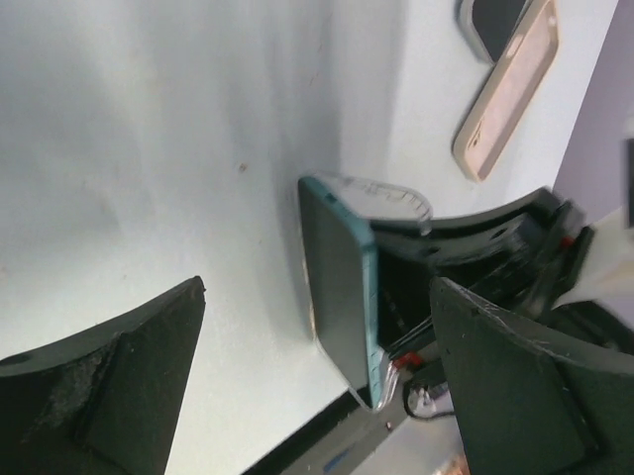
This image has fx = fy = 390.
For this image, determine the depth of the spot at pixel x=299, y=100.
Maybe 19.5 cm.
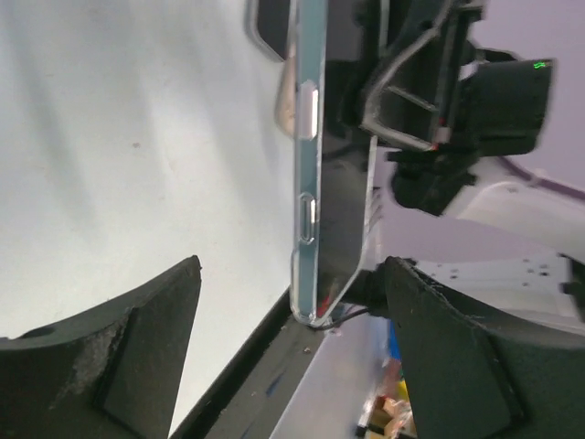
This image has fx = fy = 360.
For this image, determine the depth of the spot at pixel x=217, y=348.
Maybe 36.7 cm.
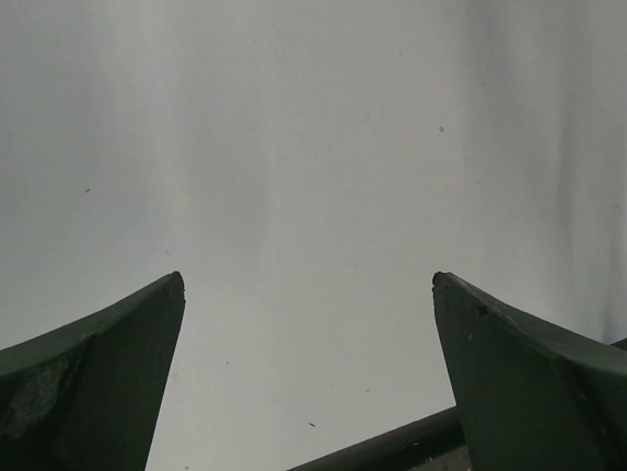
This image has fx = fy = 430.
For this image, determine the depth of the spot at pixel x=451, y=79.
Maybe 34.3 cm.
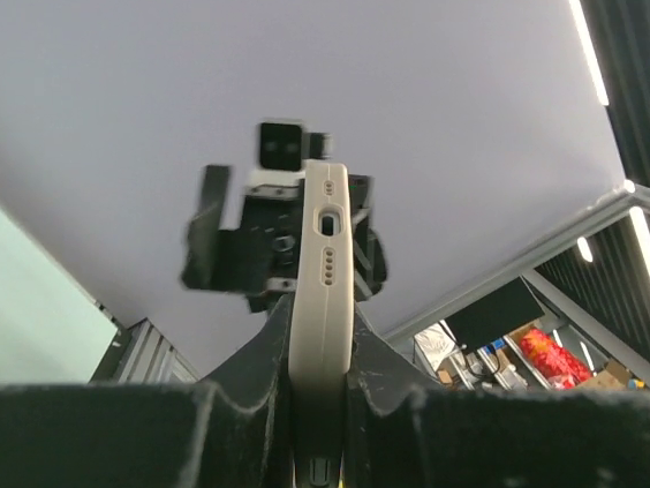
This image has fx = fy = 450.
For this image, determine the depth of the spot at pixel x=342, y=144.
Maybe 78.0 cm.
